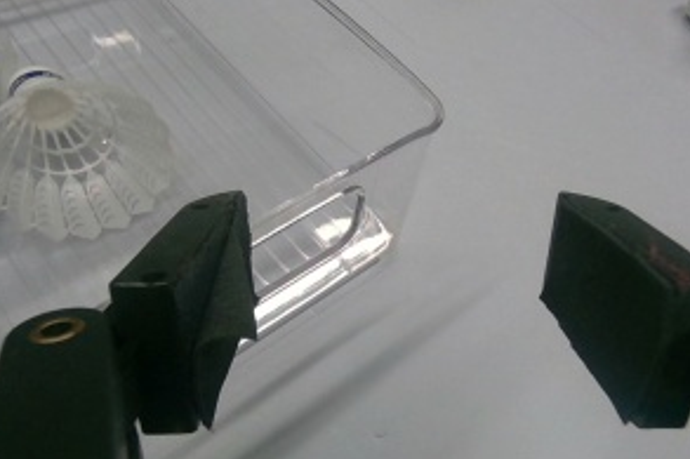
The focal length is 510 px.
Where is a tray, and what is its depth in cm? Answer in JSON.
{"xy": [300, 114], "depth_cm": 26.2}
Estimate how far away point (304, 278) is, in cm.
21.3
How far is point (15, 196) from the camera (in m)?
0.210
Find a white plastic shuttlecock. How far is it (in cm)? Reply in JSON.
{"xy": [74, 142], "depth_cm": 22.4}
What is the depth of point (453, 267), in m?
0.228
